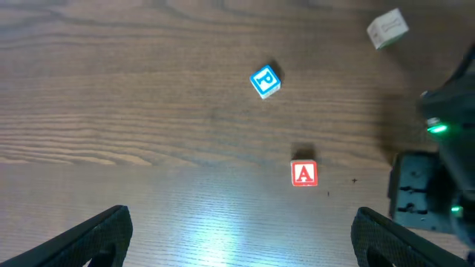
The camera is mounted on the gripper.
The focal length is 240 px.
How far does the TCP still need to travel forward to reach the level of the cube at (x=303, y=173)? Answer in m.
0.176
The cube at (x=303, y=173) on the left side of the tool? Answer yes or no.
no
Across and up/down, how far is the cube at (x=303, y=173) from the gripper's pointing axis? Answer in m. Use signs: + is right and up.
[0.080, -0.103]
